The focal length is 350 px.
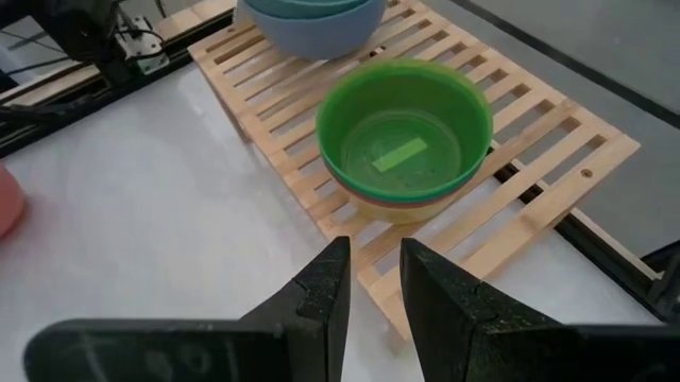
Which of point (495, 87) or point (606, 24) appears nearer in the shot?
point (495, 87)

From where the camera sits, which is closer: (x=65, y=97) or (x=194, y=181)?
(x=194, y=181)

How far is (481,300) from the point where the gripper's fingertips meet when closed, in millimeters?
47

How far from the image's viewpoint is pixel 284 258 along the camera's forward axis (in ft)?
1.519

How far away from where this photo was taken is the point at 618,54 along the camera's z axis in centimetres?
162.8

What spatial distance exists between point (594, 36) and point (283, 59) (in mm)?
1970

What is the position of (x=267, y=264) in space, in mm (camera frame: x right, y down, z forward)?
(-103, 95, 460)

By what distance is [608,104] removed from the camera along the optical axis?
149.1 cm

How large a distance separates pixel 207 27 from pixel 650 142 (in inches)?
65.59

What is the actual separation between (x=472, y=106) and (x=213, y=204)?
15.86 inches

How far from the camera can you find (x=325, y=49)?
1.039 feet

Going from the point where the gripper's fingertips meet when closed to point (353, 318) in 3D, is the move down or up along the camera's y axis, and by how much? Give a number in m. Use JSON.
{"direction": "down", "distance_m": 0.134}

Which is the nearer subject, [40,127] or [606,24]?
[40,127]

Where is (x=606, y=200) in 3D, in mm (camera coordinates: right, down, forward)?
(971, 24, 1266)

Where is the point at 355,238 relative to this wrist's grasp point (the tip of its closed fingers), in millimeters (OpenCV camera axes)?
(-2, 16, 161)

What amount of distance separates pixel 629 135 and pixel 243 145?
1.589 metres

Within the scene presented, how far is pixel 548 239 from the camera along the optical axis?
435 millimetres

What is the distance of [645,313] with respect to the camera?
379 mm

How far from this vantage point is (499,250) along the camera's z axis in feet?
0.821

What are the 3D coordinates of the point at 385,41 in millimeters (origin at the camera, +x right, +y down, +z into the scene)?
(44, -167, 377)

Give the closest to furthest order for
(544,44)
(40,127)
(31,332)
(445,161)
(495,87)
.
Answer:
1. (445,161)
2. (495,87)
3. (31,332)
4. (40,127)
5. (544,44)

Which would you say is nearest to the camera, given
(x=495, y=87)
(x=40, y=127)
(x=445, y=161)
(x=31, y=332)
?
(x=445, y=161)

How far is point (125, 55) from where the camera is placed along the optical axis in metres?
0.622

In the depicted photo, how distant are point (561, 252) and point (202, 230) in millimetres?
480

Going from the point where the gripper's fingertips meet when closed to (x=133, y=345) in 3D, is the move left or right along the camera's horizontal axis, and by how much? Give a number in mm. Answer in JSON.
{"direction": "left", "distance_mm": 32}

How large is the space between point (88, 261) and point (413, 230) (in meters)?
0.476

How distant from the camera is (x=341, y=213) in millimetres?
287
